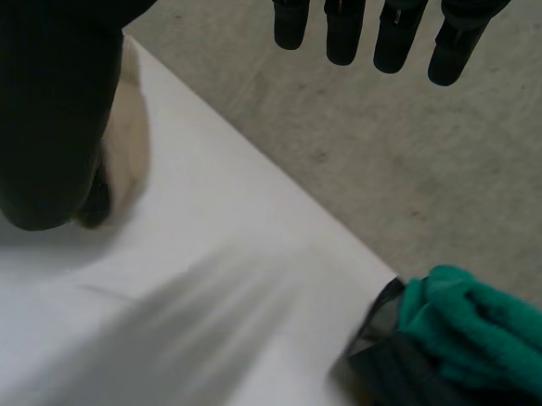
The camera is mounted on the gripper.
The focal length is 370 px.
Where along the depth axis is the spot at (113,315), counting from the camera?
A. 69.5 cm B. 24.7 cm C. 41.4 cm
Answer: B. 24.7 cm
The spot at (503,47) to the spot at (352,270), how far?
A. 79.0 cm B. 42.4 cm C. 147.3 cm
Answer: B. 42.4 cm
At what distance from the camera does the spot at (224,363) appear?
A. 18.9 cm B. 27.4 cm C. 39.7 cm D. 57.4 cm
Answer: B. 27.4 cm
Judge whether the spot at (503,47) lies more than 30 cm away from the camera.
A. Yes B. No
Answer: A. Yes
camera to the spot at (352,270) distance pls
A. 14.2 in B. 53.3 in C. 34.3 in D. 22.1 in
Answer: D. 22.1 in
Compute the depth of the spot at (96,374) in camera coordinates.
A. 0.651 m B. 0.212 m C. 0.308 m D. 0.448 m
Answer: B. 0.212 m
